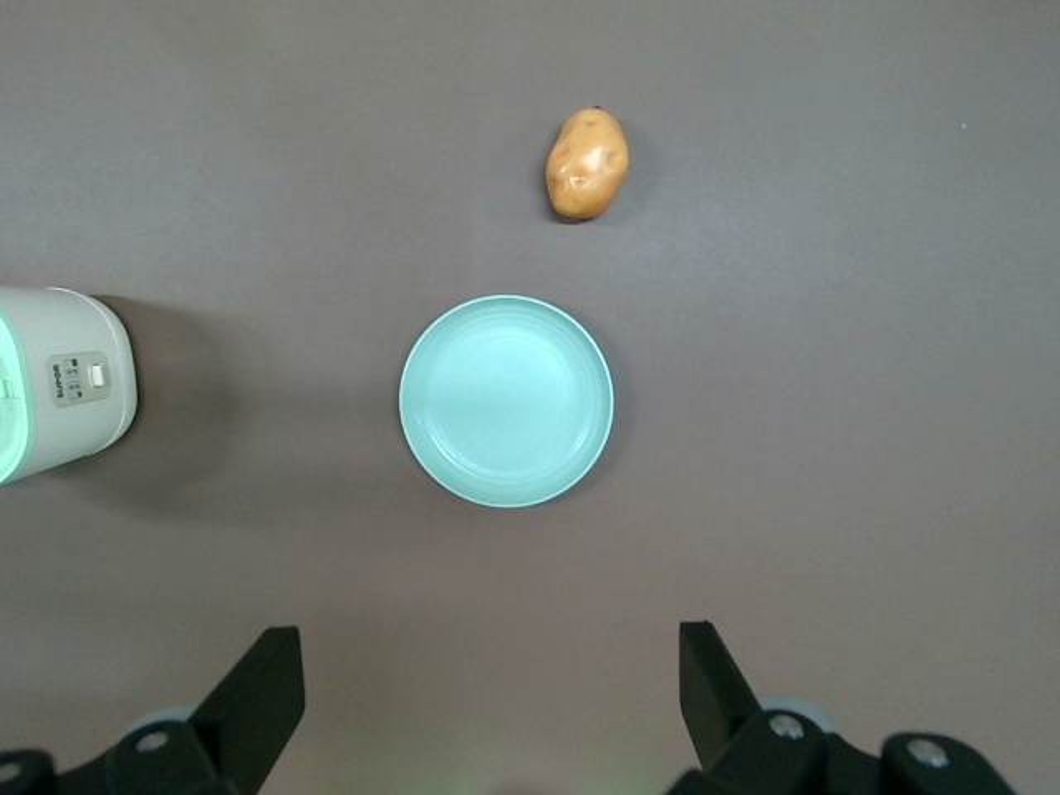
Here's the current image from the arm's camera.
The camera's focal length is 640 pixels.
Prompt: Estimate depth: the orange-brown potato at column 587, row 161. [millimetres] Answer in a sentence.
Response: It's 530 millimetres away.

Prompt: Jaw opening for the orange-brown potato at column 587, row 161 in millimetres? Tell me briefly.
Response: About 66 millimetres across.

Prompt: I'd like to know the distance between the cooker at column 58, row 406 and the mint-green plate at column 505, row 399. [millimetres] Tell me briefly.
Response: 369 millimetres or so.

Prompt: Do you know how wide the mint-green plate at column 505, row 399 is in millimetres? Tell me briefly.
Response: Close to 198 millimetres.

